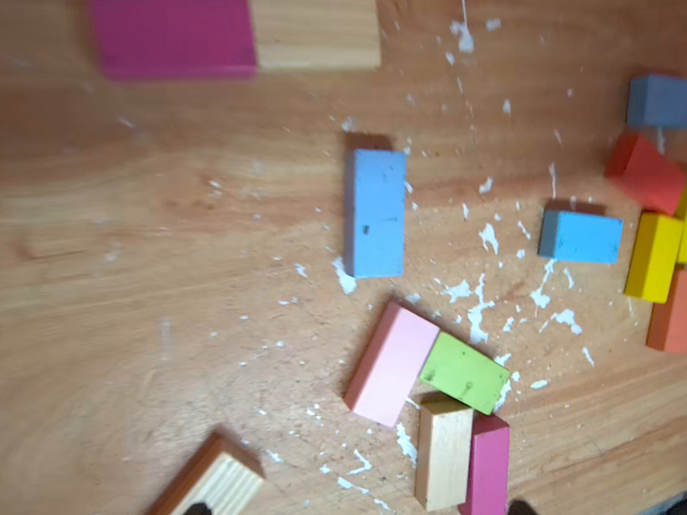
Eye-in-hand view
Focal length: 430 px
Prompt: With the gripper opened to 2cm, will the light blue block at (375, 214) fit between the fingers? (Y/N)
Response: N

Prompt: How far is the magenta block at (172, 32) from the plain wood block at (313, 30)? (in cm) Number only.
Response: 6.0

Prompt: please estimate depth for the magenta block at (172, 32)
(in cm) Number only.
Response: 17.3

